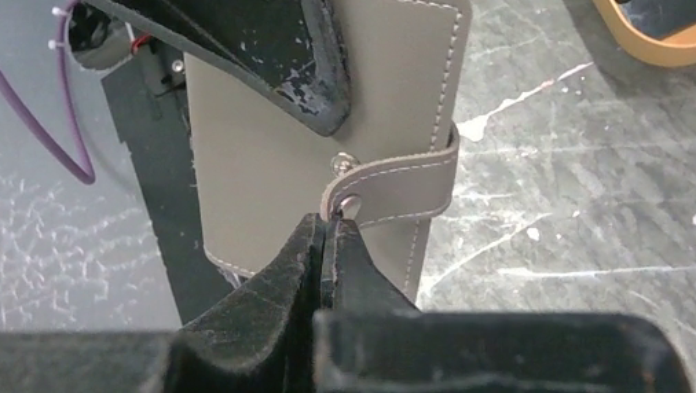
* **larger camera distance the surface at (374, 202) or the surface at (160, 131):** The surface at (160, 131)
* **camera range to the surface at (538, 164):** 386 millimeters
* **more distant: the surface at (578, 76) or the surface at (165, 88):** The surface at (165, 88)
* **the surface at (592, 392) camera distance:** 32 millimeters
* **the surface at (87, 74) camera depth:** 517 millimeters
